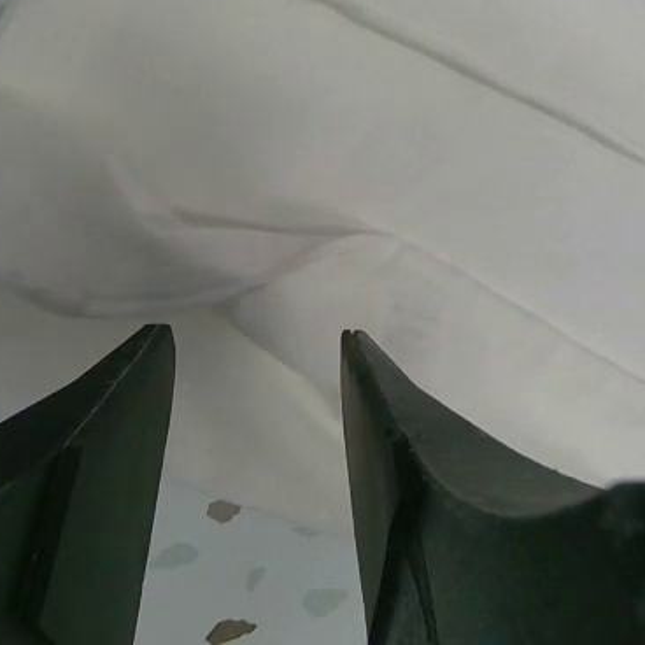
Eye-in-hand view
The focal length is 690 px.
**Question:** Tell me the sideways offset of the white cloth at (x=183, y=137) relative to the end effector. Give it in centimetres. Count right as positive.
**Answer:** -1.8

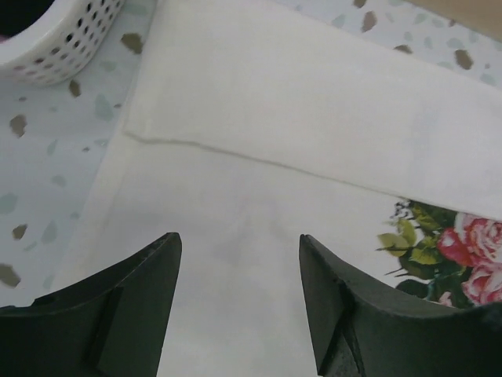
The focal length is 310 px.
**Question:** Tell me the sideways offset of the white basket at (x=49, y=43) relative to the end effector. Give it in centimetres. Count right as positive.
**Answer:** -10.0

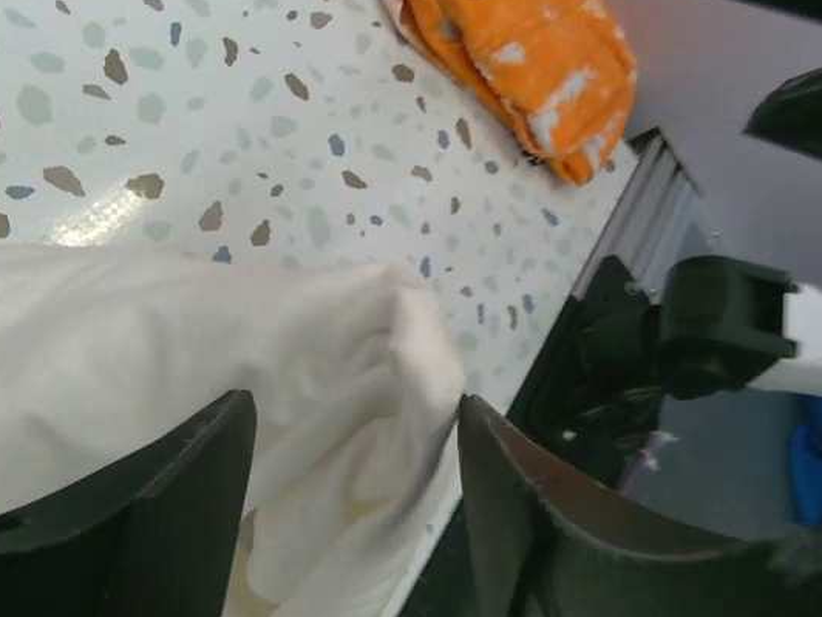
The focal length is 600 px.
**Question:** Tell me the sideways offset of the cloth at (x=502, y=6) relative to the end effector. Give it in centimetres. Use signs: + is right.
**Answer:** 9.9

